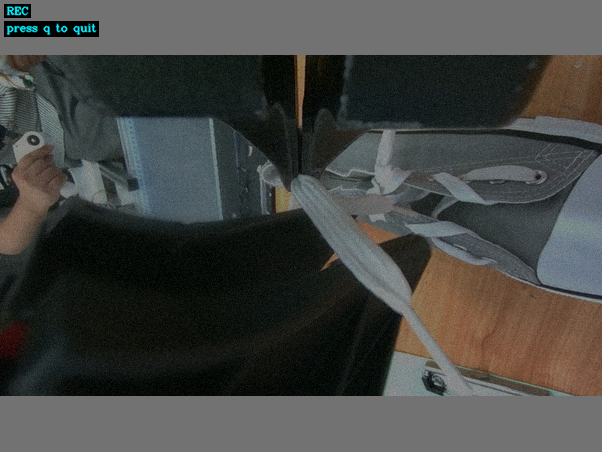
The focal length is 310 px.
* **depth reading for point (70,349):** 2 in
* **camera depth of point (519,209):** 6 in
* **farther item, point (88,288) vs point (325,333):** point (325,333)
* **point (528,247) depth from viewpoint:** 6 in
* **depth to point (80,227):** 4 in
